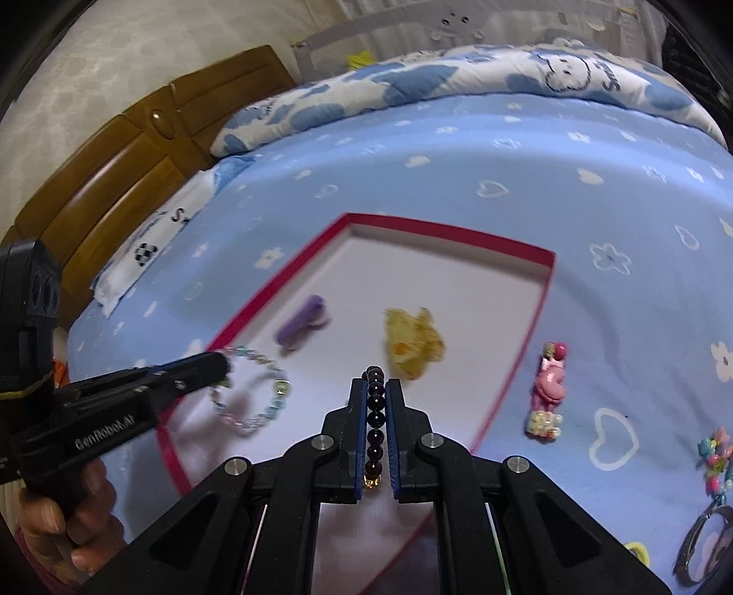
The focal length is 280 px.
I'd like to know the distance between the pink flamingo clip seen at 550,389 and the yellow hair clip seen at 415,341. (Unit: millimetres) 86 mm.
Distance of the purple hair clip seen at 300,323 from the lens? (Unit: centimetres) 22.0 cm.
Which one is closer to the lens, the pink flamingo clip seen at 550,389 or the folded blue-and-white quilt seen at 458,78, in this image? The pink flamingo clip.
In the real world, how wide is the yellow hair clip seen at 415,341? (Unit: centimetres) 3.9 cm.
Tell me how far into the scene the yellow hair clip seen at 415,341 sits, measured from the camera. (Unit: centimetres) 16.8 cm.
